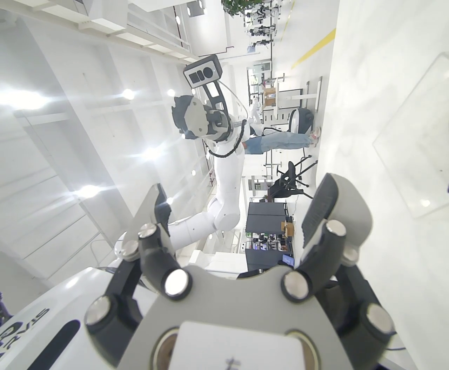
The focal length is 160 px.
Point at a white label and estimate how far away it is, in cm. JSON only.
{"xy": [238, 346], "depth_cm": 4.6}
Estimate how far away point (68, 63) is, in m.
3.350
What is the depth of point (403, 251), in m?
0.180
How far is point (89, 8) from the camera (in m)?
3.470
